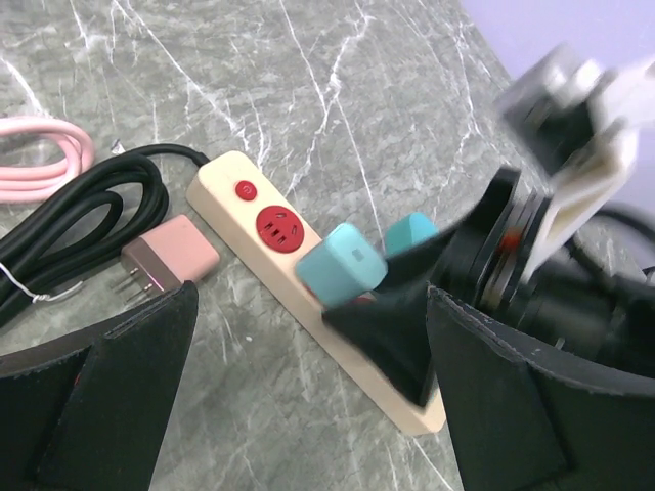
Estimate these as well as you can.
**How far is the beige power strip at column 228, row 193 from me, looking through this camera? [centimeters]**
27.0 cm

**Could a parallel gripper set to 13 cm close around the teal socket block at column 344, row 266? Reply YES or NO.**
YES

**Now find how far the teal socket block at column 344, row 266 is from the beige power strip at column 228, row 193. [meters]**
0.094 m

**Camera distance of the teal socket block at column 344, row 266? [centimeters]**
24.6 cm

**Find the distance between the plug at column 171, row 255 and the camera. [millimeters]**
240 mm

